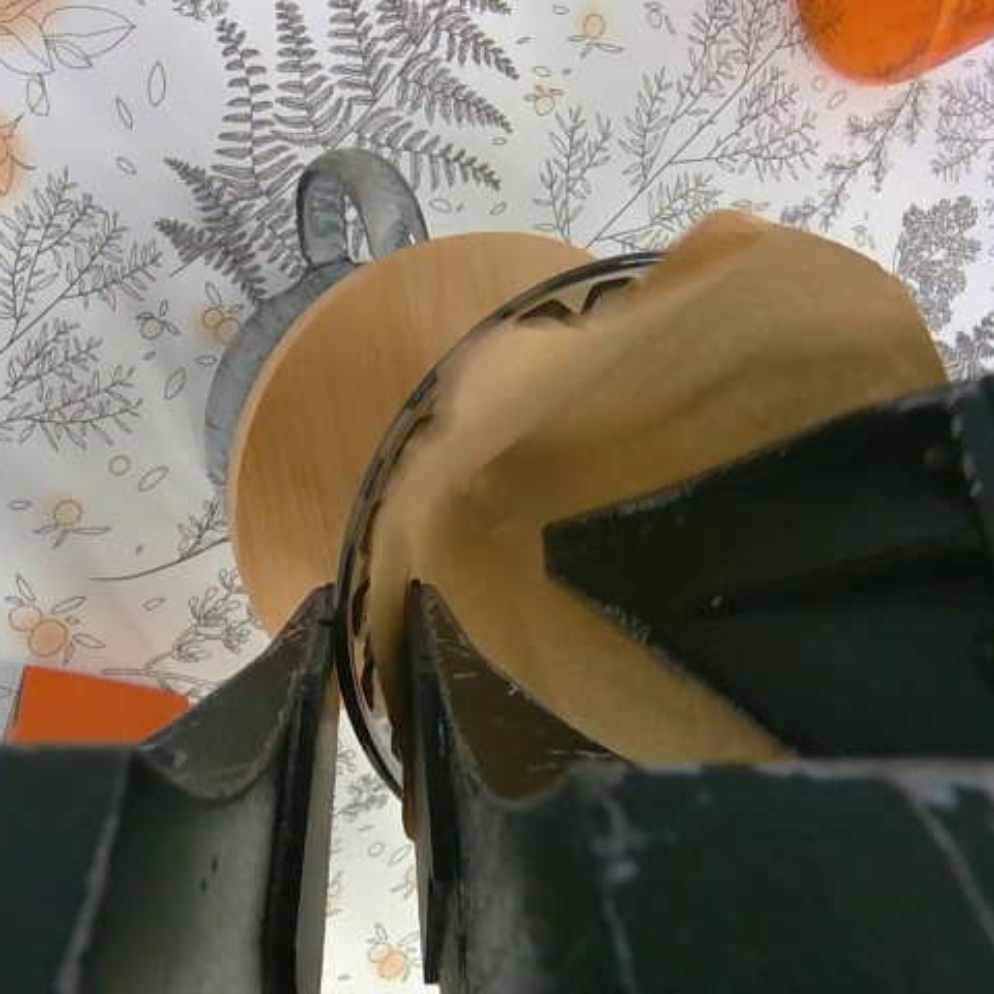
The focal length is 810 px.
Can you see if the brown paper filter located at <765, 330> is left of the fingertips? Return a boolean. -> False
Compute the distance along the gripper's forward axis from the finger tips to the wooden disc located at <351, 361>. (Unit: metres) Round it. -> The gripper's remaining advance to be level with the wooden disc located at <351, 361> is 0.06 metres.
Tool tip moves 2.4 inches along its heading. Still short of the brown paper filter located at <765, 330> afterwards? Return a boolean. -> False
